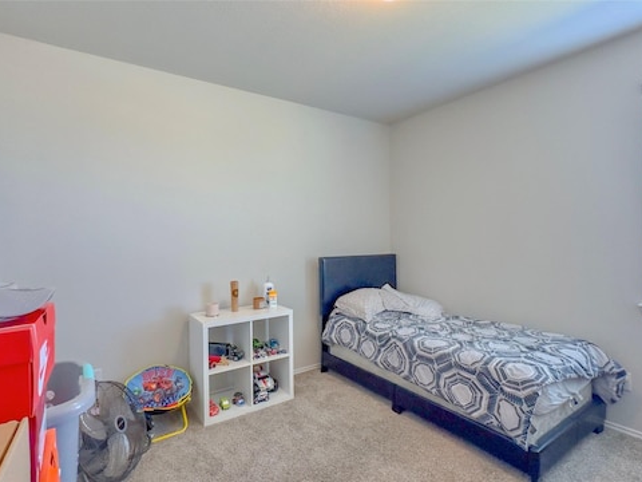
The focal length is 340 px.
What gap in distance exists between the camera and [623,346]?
218 cm

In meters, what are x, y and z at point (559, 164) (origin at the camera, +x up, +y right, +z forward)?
(0.55, 1.69, 2.47)

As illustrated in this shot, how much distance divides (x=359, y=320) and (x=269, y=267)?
0.89 m

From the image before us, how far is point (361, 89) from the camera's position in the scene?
2852 mm

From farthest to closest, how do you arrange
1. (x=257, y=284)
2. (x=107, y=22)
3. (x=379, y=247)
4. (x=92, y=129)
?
(x=379, y=247), (x=257, y=284), (x=92, y=129), (x=107, y=22)

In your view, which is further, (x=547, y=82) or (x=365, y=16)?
(x=547, y=82)

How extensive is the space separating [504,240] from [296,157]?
1.90m

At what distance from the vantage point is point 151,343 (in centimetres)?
244

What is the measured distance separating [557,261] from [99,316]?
3192 millimetres

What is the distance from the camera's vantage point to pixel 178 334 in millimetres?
2536

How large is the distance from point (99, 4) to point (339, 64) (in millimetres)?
1453

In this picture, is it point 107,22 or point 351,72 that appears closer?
point 107,22

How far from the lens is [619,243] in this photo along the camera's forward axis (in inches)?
86.3

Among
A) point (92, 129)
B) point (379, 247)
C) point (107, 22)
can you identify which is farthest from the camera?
point (379, 247)

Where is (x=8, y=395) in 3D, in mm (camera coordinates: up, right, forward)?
(-323, -654, 701)

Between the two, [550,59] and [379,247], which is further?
[379,247]

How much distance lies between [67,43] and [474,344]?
317cm

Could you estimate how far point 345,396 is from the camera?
2.65m

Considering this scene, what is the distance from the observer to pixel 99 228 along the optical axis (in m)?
2.26

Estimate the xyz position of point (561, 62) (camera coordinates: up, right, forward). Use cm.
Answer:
(125, 168, 244)

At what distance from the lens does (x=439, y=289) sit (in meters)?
3.28

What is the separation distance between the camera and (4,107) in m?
1.99

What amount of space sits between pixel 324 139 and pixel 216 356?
7.09 feet
